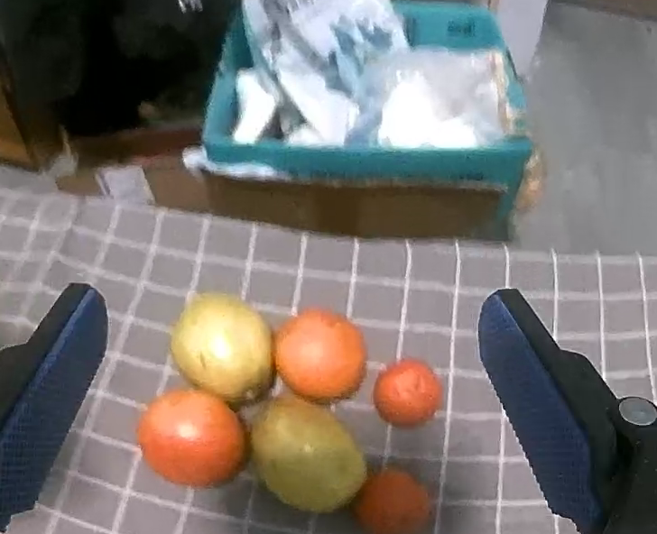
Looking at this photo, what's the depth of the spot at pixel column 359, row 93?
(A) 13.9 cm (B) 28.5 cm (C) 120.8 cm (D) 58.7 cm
(D)

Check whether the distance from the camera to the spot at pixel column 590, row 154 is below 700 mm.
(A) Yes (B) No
(B)

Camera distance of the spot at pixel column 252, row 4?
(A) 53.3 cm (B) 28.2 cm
(A)

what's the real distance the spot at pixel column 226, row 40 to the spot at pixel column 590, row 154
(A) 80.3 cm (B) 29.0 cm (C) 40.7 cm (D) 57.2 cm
(A)

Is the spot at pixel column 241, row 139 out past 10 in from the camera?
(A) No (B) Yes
(B)

